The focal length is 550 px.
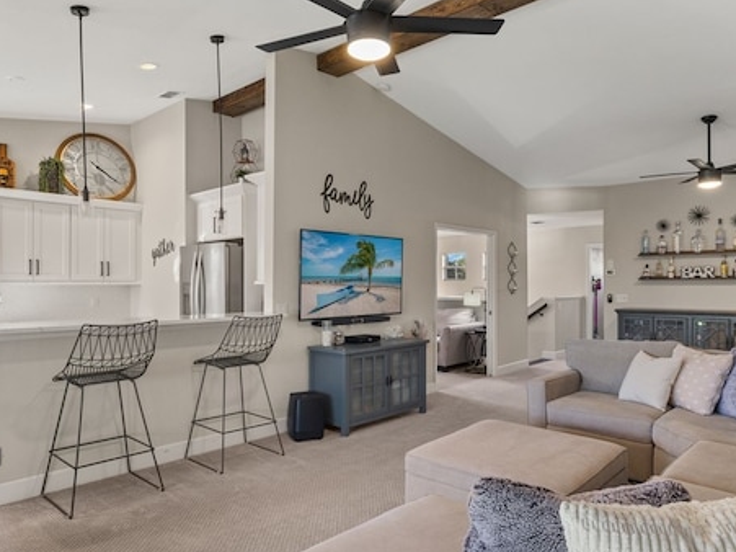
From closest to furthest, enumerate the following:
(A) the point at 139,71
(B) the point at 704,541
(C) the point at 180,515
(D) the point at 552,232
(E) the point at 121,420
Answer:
1. (B) the point at 704,541
2. (C) the point at 180,515
3. (E) the point at 121,420
4. (A) the point at 139,71
5. (D) the point at 552,232

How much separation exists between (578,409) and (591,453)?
106 cm

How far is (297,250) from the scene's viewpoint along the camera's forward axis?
4.97 m

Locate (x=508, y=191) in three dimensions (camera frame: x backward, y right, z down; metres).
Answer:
(-7.77, 1.98, -1.18)

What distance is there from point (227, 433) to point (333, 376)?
1.01 m

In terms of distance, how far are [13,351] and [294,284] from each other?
2.22m

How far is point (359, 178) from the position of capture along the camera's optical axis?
18.2 ft

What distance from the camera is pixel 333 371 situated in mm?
4846

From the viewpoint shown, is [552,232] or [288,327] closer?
[288,327]

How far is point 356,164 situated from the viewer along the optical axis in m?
5.51

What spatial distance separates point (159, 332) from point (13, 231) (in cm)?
267

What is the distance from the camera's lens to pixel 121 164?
21.3 ft

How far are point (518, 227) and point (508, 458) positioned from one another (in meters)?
5.74

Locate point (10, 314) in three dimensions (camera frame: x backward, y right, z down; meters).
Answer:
(-5.81, -3.73, 0.40)

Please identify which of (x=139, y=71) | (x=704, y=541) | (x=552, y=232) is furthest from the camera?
(x=552, y=232)

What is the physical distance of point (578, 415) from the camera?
374 centimetres

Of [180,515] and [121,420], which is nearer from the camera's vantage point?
[180,515]

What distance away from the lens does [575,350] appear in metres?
4.38

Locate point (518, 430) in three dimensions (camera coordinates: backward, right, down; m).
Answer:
(-3.11, 0.85, 0.88)

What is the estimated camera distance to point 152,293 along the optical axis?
20.7 feet

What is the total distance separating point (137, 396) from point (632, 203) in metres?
6.69

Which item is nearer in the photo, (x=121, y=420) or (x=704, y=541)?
(x=704, y=541)

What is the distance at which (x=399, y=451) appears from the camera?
14.1 ft
